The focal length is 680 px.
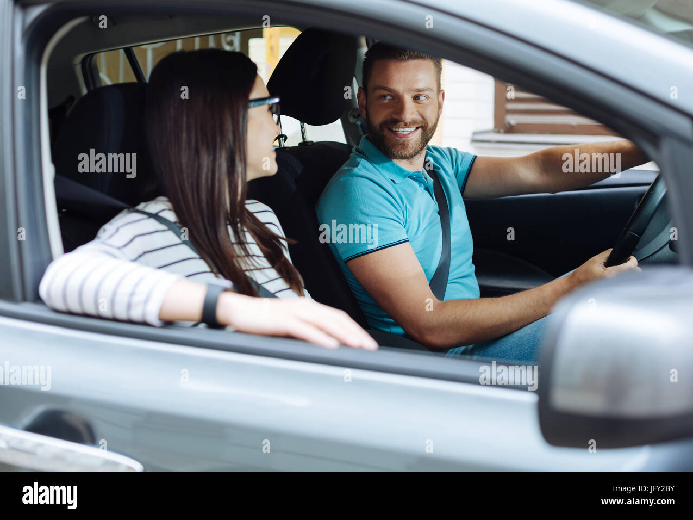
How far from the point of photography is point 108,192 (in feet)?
4.76

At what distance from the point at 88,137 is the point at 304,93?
0.85 m

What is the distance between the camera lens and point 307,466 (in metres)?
0.92

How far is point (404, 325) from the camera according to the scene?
5.67 ft

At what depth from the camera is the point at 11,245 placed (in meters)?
1.10

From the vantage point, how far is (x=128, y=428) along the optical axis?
98cm

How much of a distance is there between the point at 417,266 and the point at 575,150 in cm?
81

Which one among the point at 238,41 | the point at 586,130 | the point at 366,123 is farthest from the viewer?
the point at 586,130

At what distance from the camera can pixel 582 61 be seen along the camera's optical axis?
0.85 metres

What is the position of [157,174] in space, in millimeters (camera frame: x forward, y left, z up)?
(1450, 404, 184)

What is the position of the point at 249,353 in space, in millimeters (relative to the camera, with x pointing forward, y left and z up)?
(1002, 144, -139)

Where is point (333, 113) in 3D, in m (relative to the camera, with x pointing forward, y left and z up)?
(2.20, 0.04, 0.48)

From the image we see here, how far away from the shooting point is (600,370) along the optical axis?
69cm

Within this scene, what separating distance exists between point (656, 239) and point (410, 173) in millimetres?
690

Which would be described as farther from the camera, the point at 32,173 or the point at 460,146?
the point at 460,146

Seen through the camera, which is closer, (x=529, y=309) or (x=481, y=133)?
(x=529, y=309)

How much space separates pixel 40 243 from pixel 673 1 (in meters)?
1.70

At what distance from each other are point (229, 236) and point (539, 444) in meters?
0.80

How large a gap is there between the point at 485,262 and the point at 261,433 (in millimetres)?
2082

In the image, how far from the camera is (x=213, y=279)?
1.32 m

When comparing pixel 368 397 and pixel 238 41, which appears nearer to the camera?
pixel 368 397

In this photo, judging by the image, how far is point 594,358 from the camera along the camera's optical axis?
0.69m
